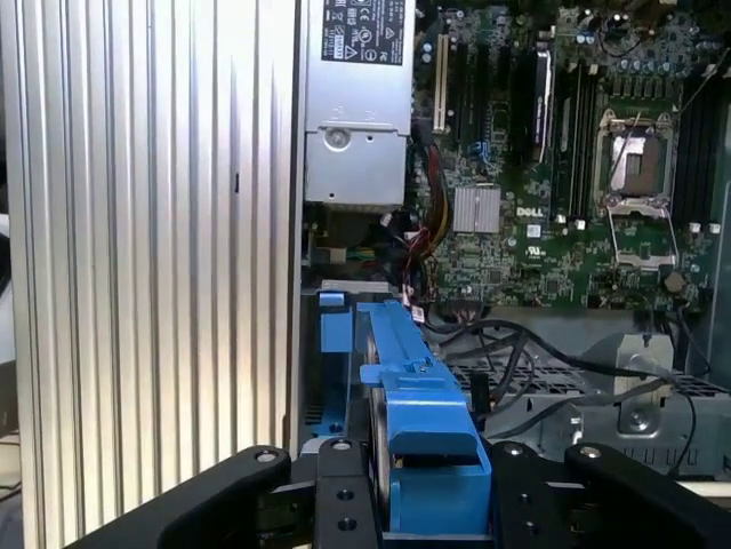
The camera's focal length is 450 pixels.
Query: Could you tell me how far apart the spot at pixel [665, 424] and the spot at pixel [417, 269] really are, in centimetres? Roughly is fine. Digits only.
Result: 25
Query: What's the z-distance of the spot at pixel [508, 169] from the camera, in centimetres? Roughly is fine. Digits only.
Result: 44
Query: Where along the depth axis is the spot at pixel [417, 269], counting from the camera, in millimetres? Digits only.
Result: 400
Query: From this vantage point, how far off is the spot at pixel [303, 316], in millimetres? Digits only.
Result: 309
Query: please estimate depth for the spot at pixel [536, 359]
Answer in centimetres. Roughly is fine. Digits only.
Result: 47
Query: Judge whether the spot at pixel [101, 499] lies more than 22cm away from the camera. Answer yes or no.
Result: yes
